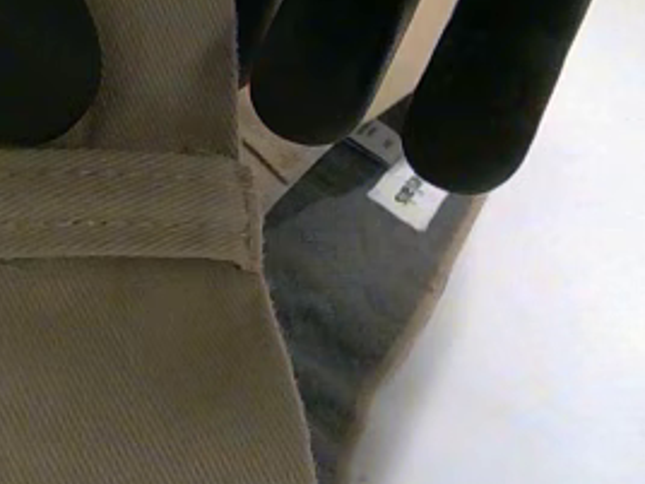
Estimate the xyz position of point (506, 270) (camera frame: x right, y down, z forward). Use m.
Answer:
(0.047, 0.007, 0.257)

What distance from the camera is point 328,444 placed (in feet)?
0.600

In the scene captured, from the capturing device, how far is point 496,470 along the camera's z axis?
0.197 metres

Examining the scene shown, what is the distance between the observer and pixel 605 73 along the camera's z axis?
419 mm

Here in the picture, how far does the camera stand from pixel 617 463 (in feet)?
0.706

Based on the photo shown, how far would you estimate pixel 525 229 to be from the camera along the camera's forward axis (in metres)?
0.277

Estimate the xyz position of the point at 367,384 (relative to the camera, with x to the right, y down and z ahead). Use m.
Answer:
(0.008, 0.029, 0.200)

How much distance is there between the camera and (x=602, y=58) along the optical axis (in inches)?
17.25

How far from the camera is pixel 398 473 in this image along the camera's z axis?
0.186 metres

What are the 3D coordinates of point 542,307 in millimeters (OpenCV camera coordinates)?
(54, 16, 250)

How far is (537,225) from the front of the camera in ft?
0.927

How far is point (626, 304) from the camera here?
0.268 meters
